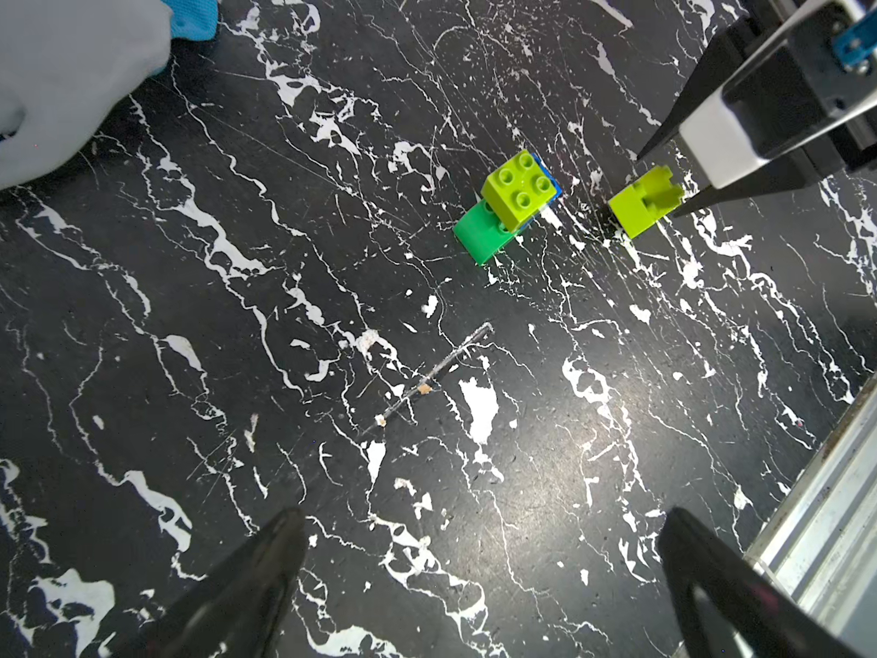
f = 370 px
Of the lego at column 649, row 197 and the top lime brick at column 517, row 188, which is nearer to your fingertips? the top lime brick
